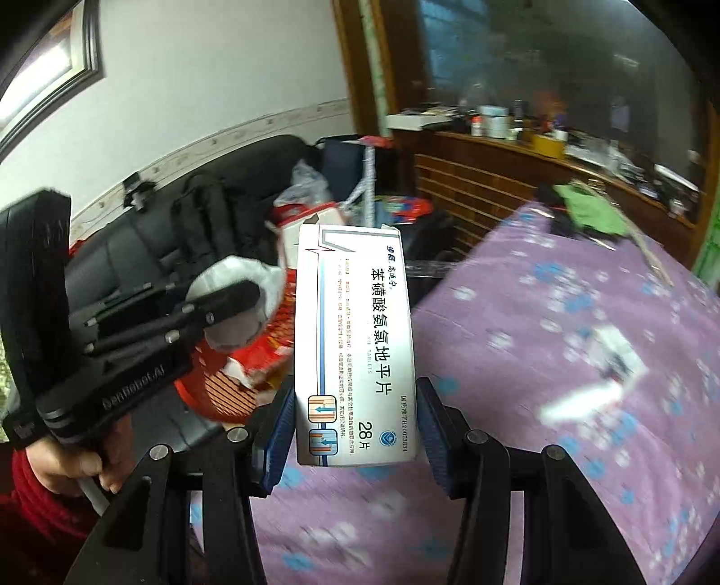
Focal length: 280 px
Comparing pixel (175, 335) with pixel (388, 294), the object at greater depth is pixel (388, 294).
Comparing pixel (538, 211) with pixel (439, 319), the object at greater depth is pixel (538, 211).
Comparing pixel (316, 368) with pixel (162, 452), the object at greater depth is pixel (316, 368).
